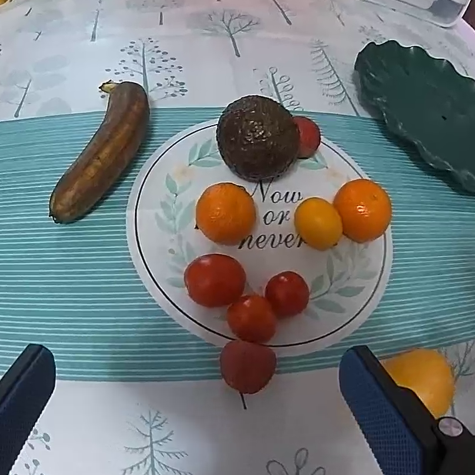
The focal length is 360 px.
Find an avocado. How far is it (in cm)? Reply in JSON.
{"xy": [258, 136], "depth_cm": 22.7}
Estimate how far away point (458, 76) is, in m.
0.345
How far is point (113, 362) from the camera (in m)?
0.209
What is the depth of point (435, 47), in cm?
41.6
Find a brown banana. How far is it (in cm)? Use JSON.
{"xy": [114, 143], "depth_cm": 24.4}
